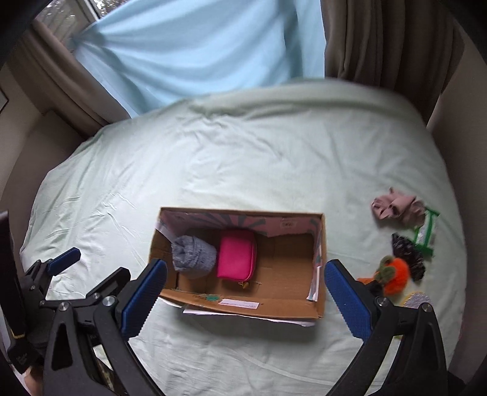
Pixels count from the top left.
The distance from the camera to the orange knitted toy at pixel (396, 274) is 235 mm.
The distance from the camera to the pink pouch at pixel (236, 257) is 347 mm.
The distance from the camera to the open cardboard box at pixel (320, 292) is 245 mm.
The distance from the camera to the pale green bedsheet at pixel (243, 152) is 493 mm.
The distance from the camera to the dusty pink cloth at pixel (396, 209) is 296 mm.
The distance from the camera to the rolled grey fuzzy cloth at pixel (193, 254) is 332 mm.
